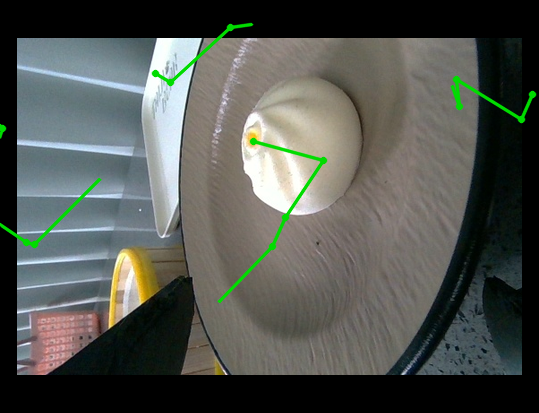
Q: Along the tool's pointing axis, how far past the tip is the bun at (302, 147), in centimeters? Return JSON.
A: {"value_cm": 5}
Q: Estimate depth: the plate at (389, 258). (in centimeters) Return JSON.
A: {"value_cm": 11}
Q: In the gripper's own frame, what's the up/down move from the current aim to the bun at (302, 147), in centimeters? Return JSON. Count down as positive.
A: {"down_cm": -2}
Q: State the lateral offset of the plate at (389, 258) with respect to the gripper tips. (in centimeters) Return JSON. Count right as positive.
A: {"right_cm": 2}
